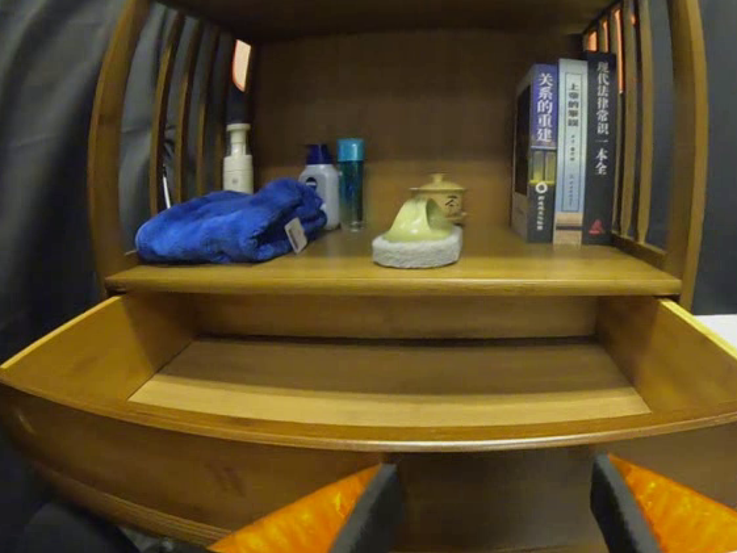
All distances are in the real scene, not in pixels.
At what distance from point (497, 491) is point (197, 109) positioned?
0.61m

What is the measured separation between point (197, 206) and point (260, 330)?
188 mm

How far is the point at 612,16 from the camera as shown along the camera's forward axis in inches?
15.55

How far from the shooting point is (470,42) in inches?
23.42

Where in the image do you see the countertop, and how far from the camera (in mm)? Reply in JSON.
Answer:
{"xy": [509, 271], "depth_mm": 349}

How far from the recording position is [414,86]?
63.5cm

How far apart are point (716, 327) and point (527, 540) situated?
562 millimetres

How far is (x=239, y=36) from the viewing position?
1.923 ft

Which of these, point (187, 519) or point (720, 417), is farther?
point (187, 519)

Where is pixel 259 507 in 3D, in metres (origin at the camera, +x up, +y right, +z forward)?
(-0.114, -0.058, 0.163)

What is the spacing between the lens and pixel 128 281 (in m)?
0.40

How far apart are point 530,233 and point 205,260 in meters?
0.37

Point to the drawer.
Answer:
(405,428)

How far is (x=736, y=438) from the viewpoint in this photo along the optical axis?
114 mm

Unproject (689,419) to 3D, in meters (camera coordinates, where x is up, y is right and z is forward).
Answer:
(-0.062, 0.115, 0.118)

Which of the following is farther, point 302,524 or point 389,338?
point 389,338

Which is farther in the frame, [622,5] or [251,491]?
[622,5]

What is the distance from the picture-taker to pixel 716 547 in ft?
0.17

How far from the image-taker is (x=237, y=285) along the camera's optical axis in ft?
1.21
